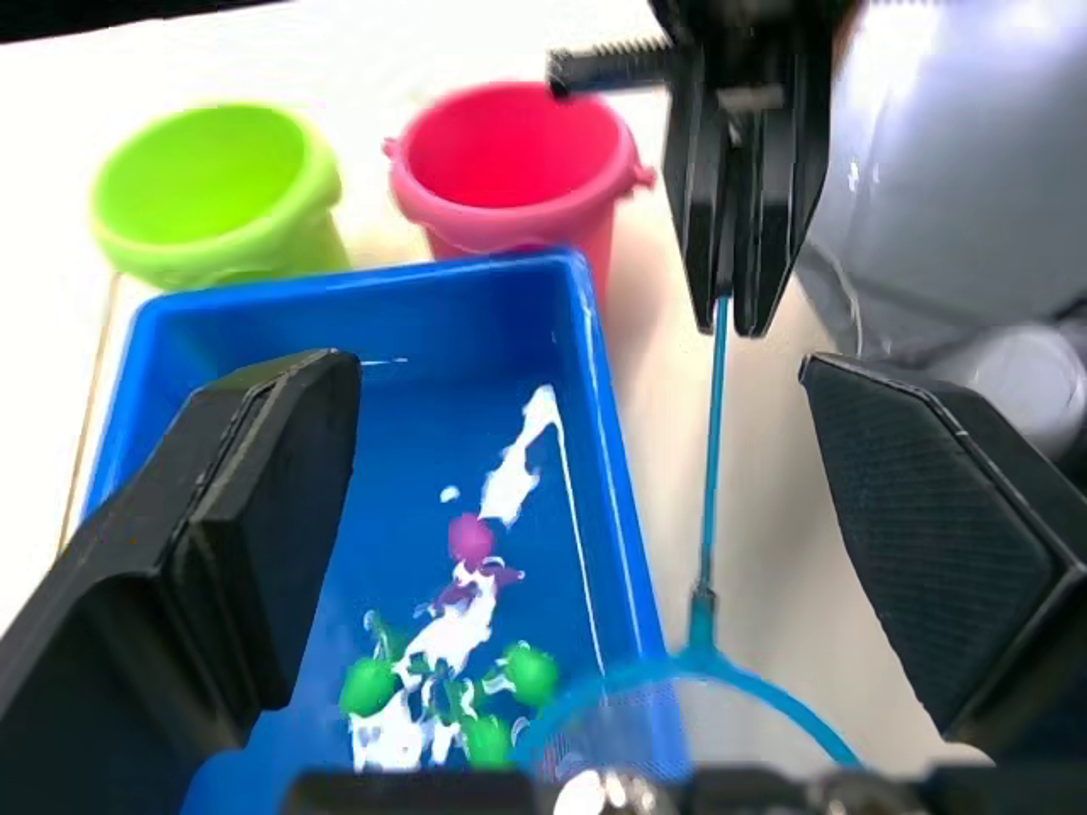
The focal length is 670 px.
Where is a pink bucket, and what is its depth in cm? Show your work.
Position in the image: (518, 172)
Opposite edges: (387, 139), (615, 207)
Span in the image = √((615 − 387)² + (207 − 139)²) = 238 px
Actual span ≈ 11.0 cm
Depth = focal length × actual span / span in the image = 670 × 11.0 / 238 = 31.0 cm
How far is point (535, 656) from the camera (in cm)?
24.9
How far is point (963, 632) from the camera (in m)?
0.067
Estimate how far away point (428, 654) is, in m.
0.259
